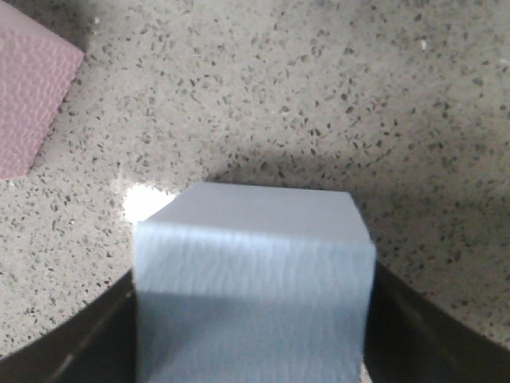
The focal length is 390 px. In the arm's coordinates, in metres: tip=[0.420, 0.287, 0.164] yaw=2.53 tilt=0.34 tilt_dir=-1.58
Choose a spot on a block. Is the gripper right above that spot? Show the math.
Block: pixel (251, 272)
Going straight down, the gripper lands at: (262, 290)
Error right in the picture ≈ 0.001 m
Error up in the picture ≈ 0.011 m
Picture right, in the arm's axes = (cos(yaw), sin(yaw)) = (cos(2.53), sin(2.53)) = (-0.819, 0.574)
Picture up, in the arm's axes = (-sin(yaw), cos(yaw)) = (-0.574, -0.819)
Move = error right × picture right + error up × picture up = 0.001 × (-0.819, 0.574) + 0.011 × (-0.574, -0.819) = (-0.007, -0.008) m
Target = tip + move = (0.420, 0.287) + (-0.007, -0.008) = (0.413, 0.279) m
Length of the move = √((-0.007)² + (-0.008)²) = 0.011 m
Lined up (within 0.02 m)? 0.011 < 0.02, so yes
